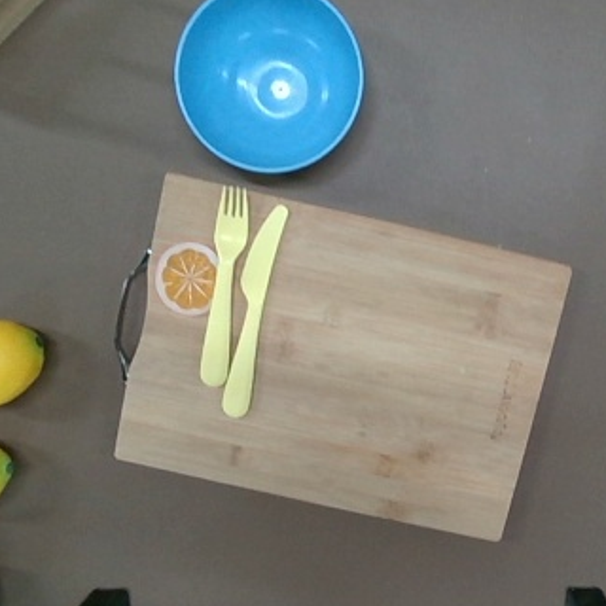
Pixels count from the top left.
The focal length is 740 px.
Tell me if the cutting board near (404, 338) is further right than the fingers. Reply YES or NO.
YES

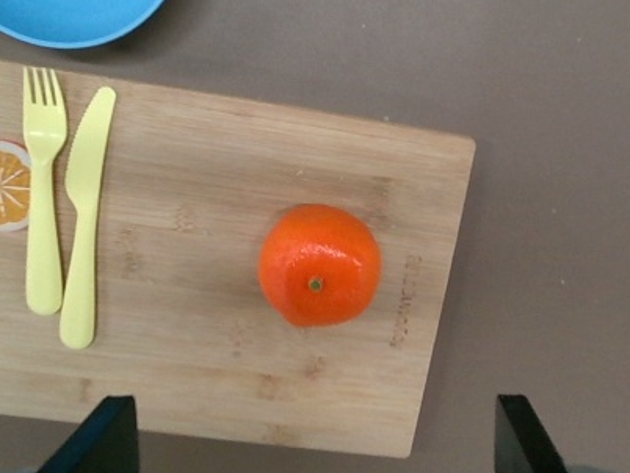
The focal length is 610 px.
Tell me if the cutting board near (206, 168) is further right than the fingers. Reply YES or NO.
NO

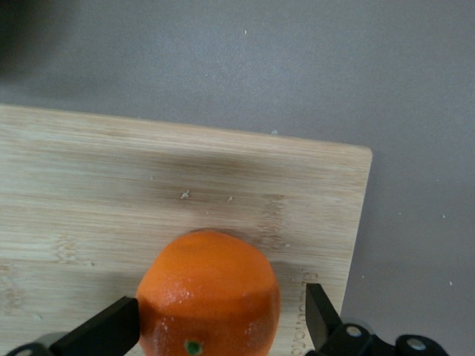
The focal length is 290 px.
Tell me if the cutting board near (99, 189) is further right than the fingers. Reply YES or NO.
NO

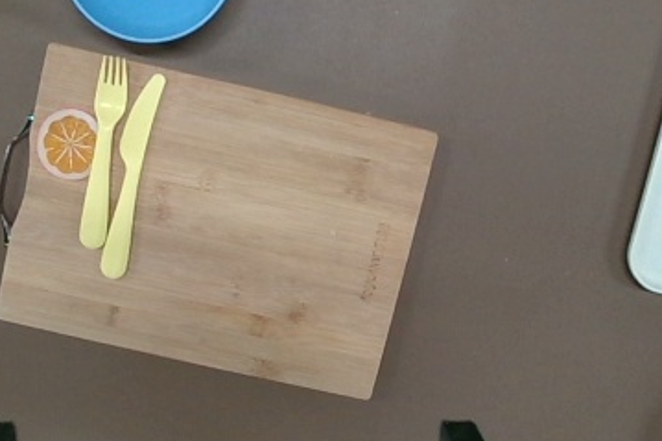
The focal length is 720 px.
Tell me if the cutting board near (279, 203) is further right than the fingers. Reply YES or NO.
YES

